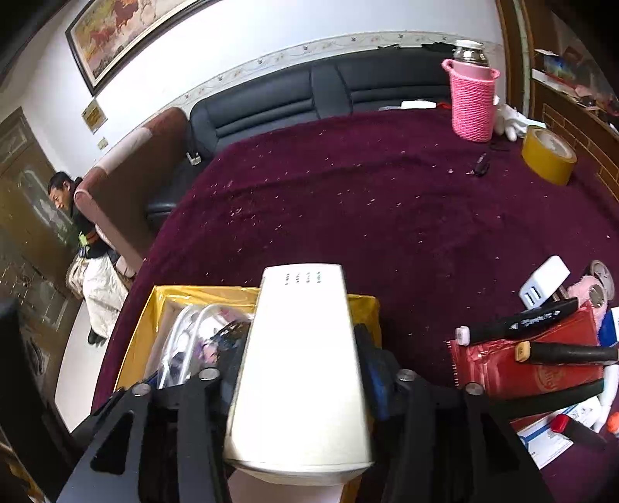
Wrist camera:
Give me the depth of the pink knitted bottle near (474, 103). Roughly is fine. 24 centimetres
Work out how far the maroon cloth near (368, 201) is from the camera's viewpoint. Roughly is fine. 27 centimetres
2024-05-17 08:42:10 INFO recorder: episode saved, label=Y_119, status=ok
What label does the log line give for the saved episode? Y_119
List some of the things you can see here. White box-shaped object, yellow box, markers, tape roll, pink-covered bottle, sofa, framed picture
What's the depth of the spot at (244, 98) in this frame? Roughly is fine. 107 centimetres
In terms of depth, which comes first from the camera: the spot at (197, 100) or the spot at (123, 349)? the spot at (123, 349)
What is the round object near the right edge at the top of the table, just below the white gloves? It is a roll of yellowish-brown tape.
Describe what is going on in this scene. A black gripper is over a table with a dark cloth, with a plain white box-shaped object between its jaws. Various small items are scattered around the table's edges. Behind it are a black sofa and a person bending over near a door.
